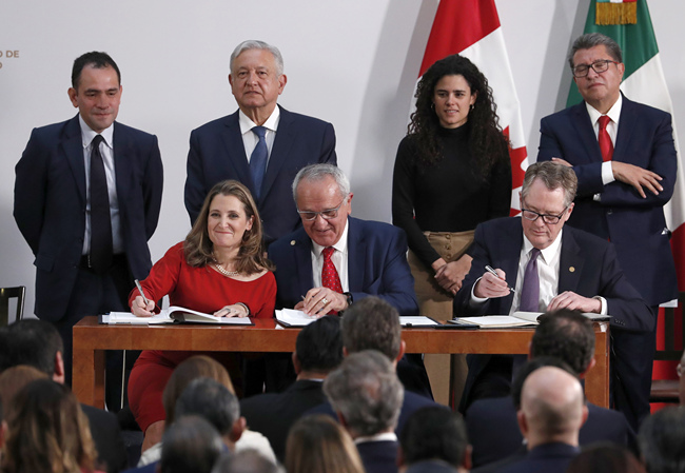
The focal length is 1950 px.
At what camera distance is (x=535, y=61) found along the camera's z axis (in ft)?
40.9

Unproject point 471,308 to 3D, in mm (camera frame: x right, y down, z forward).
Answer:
(576, 320, 8711)

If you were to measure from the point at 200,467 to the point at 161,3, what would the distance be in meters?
8.51

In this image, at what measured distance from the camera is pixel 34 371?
562 cm

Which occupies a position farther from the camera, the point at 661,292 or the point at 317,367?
the point at 661,292

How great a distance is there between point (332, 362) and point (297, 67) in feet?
20.6

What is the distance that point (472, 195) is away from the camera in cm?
1042

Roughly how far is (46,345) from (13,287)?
5.52 meters

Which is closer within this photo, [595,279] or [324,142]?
[595,279]

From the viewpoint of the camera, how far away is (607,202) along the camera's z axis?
9.95 m

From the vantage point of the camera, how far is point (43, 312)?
10.1 metres

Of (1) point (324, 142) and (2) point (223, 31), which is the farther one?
(2) point (223, 31)

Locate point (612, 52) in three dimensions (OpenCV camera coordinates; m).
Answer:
(1.41, -0.96, 10.16)

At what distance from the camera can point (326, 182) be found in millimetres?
8906

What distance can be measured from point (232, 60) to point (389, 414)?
5618 millimetres

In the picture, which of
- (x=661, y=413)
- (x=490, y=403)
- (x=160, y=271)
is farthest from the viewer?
(x=160, y=271)

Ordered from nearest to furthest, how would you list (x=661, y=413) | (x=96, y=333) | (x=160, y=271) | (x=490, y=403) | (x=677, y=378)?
(x=661, y=413) < (x=490, y=403) < (x=96, y=333) < (x=160, y=271) < (x=677, y=378)

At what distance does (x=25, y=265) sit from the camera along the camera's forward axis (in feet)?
41.1

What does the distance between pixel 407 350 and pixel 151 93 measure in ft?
16.6

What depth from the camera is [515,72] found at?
12.5 metres

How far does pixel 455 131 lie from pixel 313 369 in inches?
174

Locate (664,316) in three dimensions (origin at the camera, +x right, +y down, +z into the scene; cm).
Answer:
(173, 43, 1045)

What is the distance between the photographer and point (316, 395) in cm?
603
